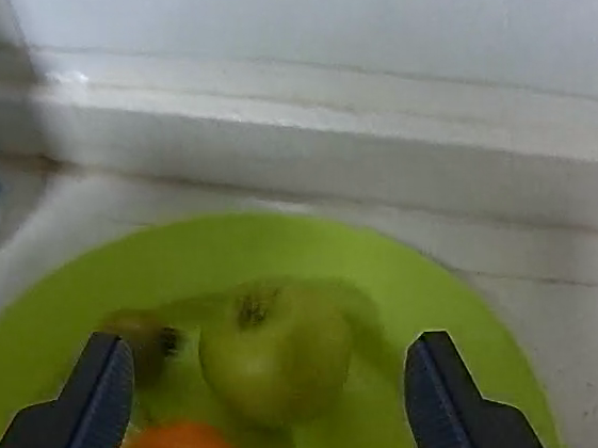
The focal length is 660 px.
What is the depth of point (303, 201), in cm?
30.2
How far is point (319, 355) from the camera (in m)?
0.20
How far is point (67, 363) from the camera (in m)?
0.23
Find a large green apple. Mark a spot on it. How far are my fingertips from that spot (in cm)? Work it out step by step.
Where the fingertips would meet: at (273, 350), depth ≈ 12.9 cm
Large green apple: at (279, 348), depth ≈ 20.1 cm
Forward = object depth - fingertip depth = 20.1 - 12.9 = 7.2 cm
Right of the fingertips ≈ 0.3 cm
Down from the fingertips ≈ 1.9 cm
Distance = √(forward² + right² + down²) = √(7.2² + 0.3² + 1.9²) = 7.5 cm
